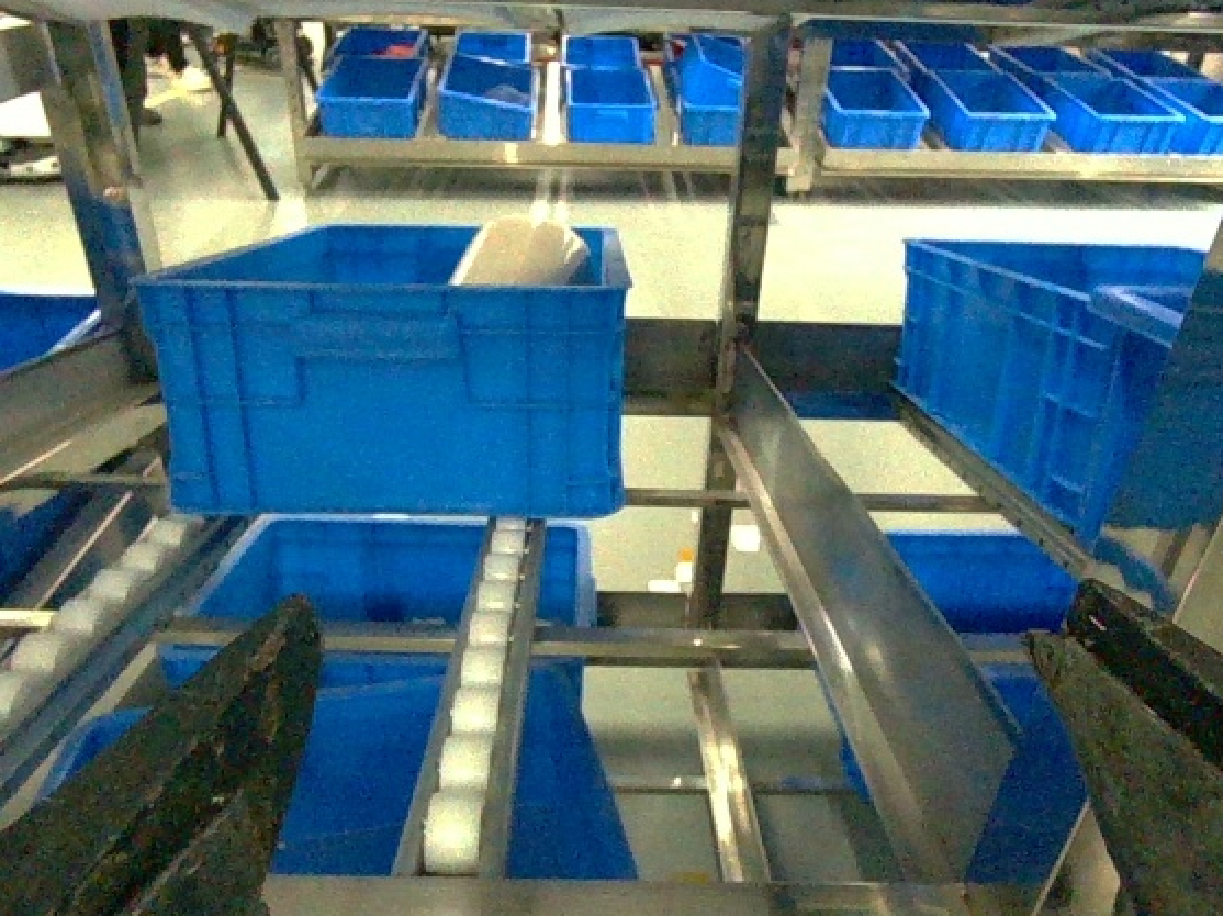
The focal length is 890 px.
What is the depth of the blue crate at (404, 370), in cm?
57.8
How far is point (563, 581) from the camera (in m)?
1.069
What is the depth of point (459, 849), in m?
0.356
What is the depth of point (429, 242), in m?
0.932
